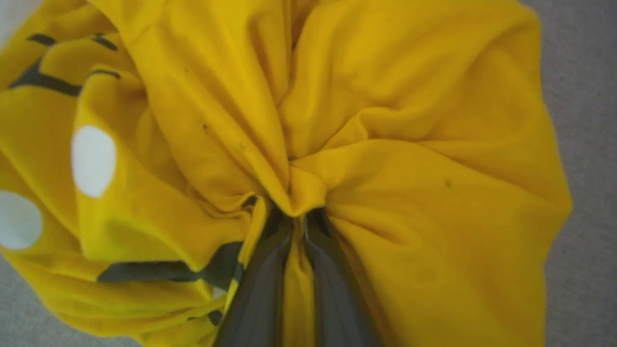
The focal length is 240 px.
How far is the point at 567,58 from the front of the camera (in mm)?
130

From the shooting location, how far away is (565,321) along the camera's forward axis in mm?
107

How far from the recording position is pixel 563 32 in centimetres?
13.4
